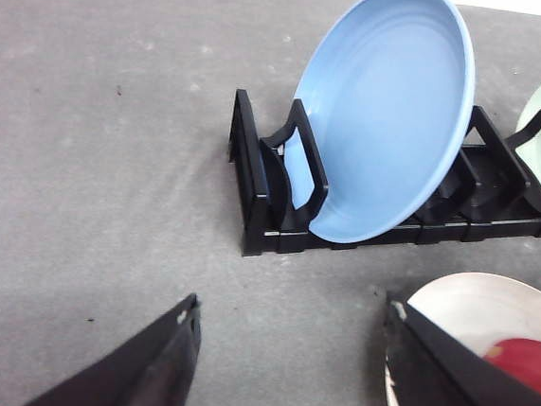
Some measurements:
Question: How far does the camera sit from the surface at x=458, y=66? I need it in centimetres.
Answer: 27.4

Question: How far from the camera would you say the surface at x=438, y=246 is? I need it in centimetres.
Answer: 39.9

Question: what is distance of the surface at x=470, y=390 to the camera
I need it in centimetres.
Answer: 7.7

Question: Which is further off, the surface at x=313, y=294 or the surface at x=86, y=61?
Answer: surface at x=86, y=61

Question: The surface at x=266, y=5 is it farther from camera than the surface at x=384, y=48?
Answer: Yes

Question: How much distance lies between the surface at x=313, y=294 and the surface at x=86, y=61, point to point? I need it in centimetres.
Answer: 34.3

